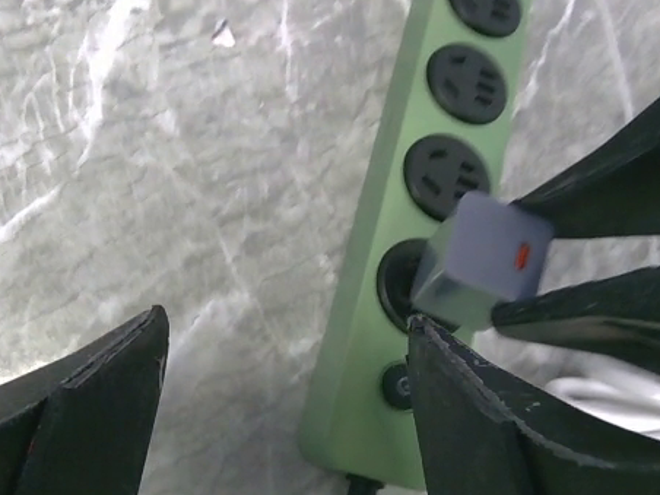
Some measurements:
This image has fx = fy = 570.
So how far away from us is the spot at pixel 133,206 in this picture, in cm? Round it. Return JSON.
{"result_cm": 21}
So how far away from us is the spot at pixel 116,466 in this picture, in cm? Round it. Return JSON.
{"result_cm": 11}
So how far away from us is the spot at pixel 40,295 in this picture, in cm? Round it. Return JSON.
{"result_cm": 19}
